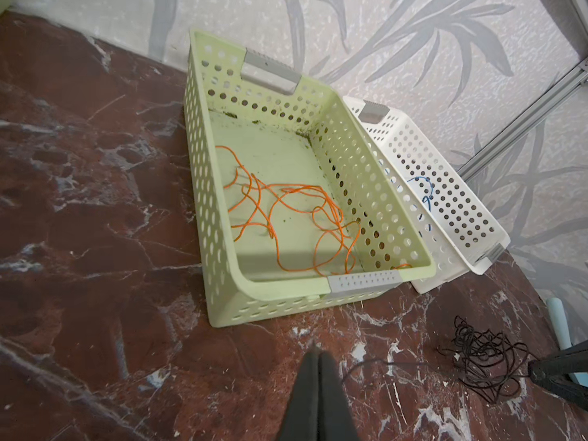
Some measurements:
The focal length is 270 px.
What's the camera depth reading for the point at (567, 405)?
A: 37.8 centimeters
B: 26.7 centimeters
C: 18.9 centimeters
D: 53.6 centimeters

A

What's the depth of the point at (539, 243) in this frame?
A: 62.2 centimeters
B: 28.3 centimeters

A

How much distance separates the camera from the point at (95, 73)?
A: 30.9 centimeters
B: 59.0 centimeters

A

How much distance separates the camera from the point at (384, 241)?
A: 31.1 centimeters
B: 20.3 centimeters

A

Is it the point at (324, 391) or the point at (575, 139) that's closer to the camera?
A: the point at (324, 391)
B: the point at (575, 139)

A

